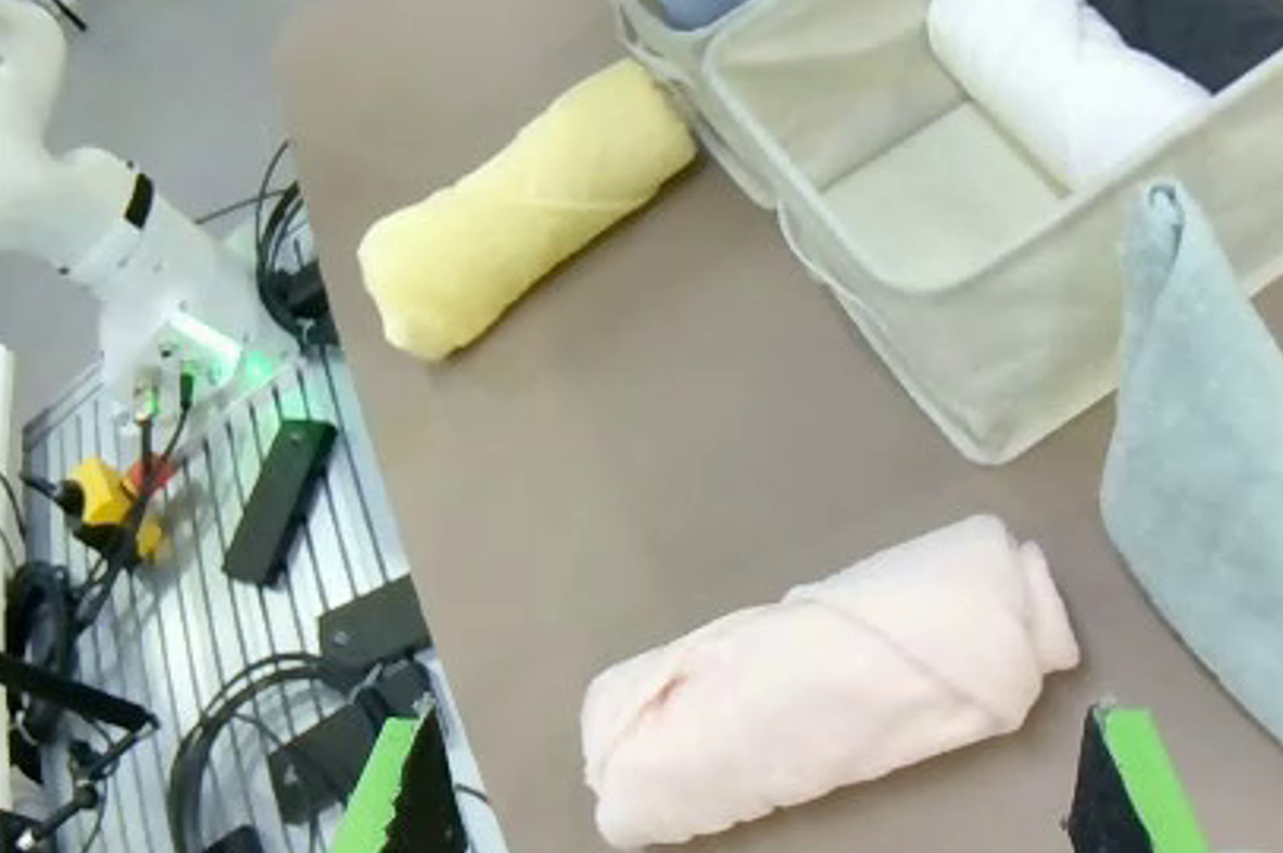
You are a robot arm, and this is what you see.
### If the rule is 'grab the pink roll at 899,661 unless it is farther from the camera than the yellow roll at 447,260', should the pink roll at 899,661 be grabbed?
Yes

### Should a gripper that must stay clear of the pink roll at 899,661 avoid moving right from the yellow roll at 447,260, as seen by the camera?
Yes

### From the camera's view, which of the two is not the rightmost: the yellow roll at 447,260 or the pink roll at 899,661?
The yellow roll

